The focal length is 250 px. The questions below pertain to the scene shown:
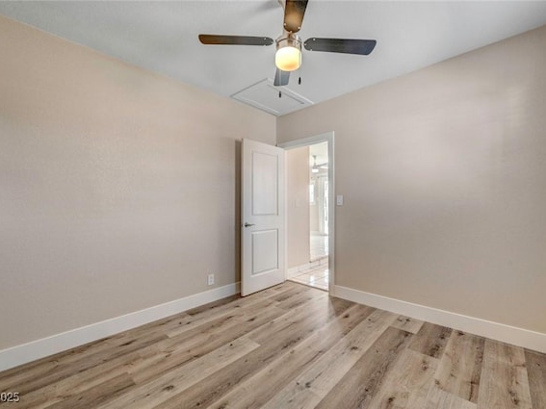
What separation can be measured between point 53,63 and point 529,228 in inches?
162

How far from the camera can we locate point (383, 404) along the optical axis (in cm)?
147

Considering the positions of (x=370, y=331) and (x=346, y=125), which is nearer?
(x=370, y=331)

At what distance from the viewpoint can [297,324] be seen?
244cm

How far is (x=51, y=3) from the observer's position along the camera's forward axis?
1.73m

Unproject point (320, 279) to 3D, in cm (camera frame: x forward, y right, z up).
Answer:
(381, 73, -116)

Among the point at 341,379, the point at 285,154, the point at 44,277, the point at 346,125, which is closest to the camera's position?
the point at 341,379

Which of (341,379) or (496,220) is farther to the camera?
(496,220)

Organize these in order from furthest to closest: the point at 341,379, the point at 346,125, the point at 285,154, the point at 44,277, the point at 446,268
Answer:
the point at 285,154
the point at 346,125
the point at 446,268
the point at 44,277
the point at 341,379

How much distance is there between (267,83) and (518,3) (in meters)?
2.09

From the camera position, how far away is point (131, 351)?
2.02 m

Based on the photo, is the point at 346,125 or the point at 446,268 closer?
the point at 446,268

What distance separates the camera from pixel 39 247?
1955 mm

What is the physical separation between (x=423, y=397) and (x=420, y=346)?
2.01 ft

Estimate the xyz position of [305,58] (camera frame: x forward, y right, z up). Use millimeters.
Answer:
(2350, 314, 1398)

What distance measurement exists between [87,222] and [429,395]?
2873 millimetres

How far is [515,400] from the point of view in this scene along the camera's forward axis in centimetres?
148

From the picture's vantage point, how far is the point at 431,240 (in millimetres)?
2461

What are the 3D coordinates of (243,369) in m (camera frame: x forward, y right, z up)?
(1.79, -0.21, -1.19)

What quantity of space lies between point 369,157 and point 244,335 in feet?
7.66

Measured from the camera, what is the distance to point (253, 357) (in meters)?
1.92

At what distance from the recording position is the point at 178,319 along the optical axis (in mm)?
2572

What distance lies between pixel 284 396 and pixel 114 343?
5.20 feet
